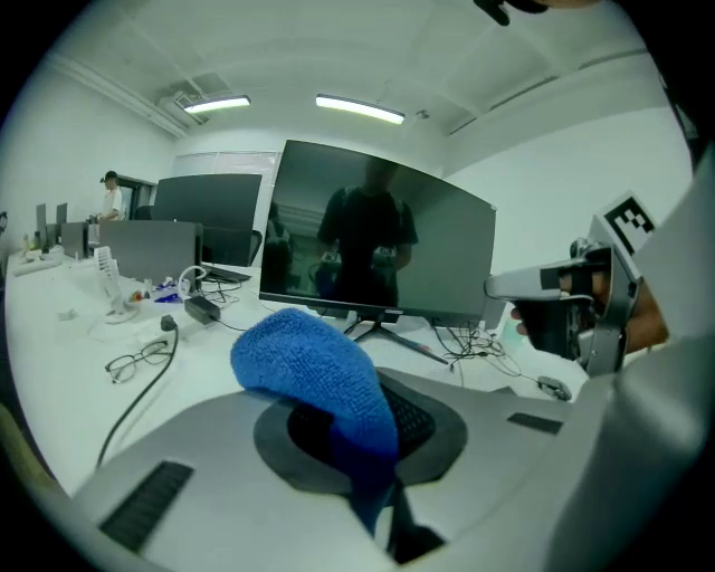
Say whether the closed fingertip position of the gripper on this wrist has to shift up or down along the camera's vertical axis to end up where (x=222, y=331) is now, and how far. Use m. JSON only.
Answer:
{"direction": "down", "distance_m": 0.062}

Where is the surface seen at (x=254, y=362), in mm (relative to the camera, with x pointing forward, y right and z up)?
(69, -48, -38)

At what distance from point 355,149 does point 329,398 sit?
335.6 centimetres

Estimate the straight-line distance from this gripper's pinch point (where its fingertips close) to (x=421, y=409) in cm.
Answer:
5.6

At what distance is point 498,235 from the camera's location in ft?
4.62

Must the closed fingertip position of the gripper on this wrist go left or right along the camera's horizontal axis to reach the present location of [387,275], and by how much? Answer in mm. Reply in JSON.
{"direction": "right", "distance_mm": 62}

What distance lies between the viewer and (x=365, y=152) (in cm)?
247.3

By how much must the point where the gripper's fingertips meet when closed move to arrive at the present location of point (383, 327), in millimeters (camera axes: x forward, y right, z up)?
(364, 73, -74)

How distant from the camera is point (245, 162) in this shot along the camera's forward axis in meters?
2.29

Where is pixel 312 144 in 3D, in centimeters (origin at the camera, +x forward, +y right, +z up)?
(30.4, -9.6, 30.9)

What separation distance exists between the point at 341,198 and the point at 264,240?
18.4cm

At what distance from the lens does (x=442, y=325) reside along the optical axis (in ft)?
1.92

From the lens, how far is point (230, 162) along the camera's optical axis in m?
2.24

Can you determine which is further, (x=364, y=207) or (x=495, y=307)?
(x=495, y=307)

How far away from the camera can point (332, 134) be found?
90.91 inches

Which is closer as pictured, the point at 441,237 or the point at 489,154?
the point at 441,237

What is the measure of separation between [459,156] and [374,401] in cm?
337.1

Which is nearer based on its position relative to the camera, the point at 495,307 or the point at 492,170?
the point at 495,307

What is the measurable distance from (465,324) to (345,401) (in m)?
0.69

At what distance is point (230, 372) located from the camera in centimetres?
23.7

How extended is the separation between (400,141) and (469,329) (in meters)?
3.34

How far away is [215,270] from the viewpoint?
71.3cm

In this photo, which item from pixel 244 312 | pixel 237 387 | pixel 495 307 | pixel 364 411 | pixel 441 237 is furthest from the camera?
pixel 495 307

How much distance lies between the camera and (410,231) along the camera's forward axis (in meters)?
0.37

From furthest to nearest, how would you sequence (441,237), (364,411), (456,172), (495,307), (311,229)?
1. (456,172)
2. (495,307)
3. (441,237)
4. (311,229)
5. (364,411)

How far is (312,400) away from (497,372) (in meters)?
0.55

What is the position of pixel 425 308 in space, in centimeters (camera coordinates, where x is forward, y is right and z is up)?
(40.4, 17.5, -6.3)
